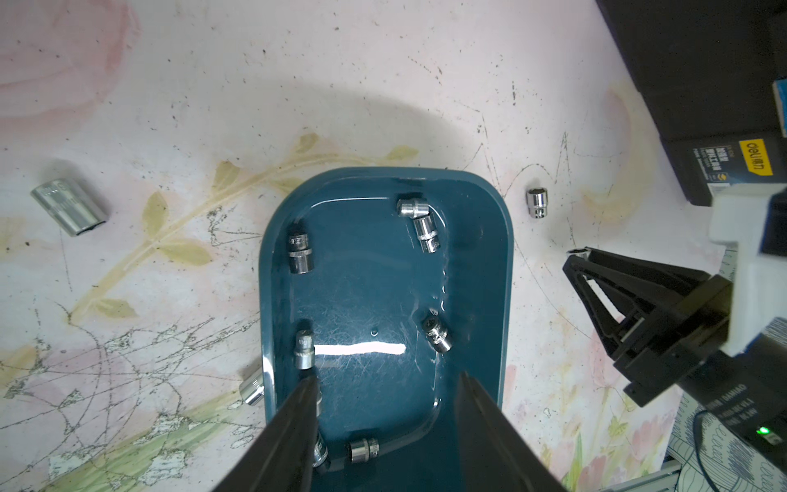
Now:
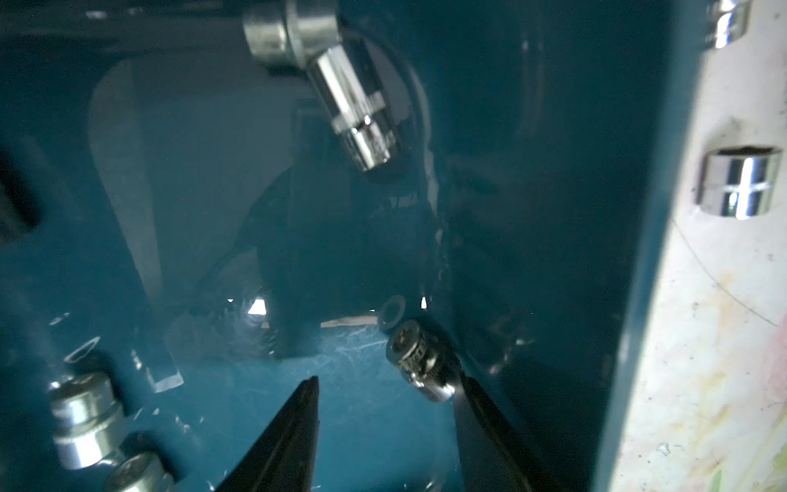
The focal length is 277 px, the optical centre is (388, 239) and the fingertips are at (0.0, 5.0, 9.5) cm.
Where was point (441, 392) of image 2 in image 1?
[445, 347]
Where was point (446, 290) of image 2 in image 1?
[451, 303]
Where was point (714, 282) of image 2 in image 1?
[557, 311]
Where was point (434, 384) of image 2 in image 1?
[443, 342]
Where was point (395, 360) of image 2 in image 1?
[429, 332]
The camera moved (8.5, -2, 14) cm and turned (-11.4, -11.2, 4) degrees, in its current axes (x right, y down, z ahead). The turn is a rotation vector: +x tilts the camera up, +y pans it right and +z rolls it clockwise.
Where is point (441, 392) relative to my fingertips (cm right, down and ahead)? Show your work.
In image 1: (445, 347)
Lens distortion: small
Corrected for the turn = (445, 347) rotated by (11.4, 11.2, -4) degrees = (505, 286)
Disparity in y = 286 - 392 = -106 px
Pixels from centre = 286 - 239 = 47 px
Depth = (focal length * move down - pixels from centre * move ahead) / disparity = (277 * (-2) - 47 * 14) / (-106) = (-554 - 658) / (-106) = -1212 / (-106) = 11.4 cm
Right of the camera ~ 2.2 cm
Down from the camera ~ 5.9 cm
From the fingertips = (right, down, depth) - fingertips = (2.2, 5.9, 11.4) - (0.0, 5.0, 9.5) = (2.2, 0.9, 1.9) cm
Between the fingers? maybe
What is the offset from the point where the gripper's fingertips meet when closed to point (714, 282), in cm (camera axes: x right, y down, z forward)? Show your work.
In image 1: (557, 311)
Lens distortion: small
Corrected for the turn = (557, 311) rotated by (11.4, 11.2, -4) degrees = (639, 246)
Disparity in x = 639 - 714 = -75 px
Pixels from centre = 639 - 388 = 251 px
Depth = (focal length * move right - pixels from centre * move ahead) / disparity = (277 * 8.5 - 251 * 14) / (-75) = (2354.5 - 3514) / (-75) = -1159.5 / (-75) = 15.5 cm
Right of the camera ~ 18.4 cm
Down from the camera ~ 2.3 cm
From the fingertips = (right, down, depth) - fingertips = (18.4, 2.3, 15.5) - (0.0, 5.0, 9.5) = (18.4, -2.7, 6.0) cm
Between the fingers? no
